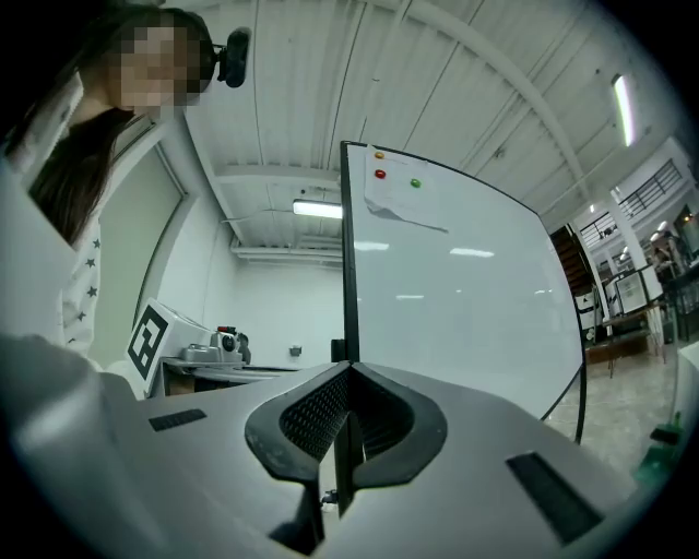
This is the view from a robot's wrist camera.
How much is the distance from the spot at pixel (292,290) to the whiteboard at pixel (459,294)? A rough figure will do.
2.8 m.
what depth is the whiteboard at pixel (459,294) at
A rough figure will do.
0.3 m.
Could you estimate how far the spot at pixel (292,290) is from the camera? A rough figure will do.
2.8 m.
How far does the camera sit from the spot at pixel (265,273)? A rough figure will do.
2.8 m.
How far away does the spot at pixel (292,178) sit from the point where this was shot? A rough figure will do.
1.5 m.
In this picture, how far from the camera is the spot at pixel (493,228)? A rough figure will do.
0.4 m.
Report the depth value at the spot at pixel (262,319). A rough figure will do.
2.6 m.
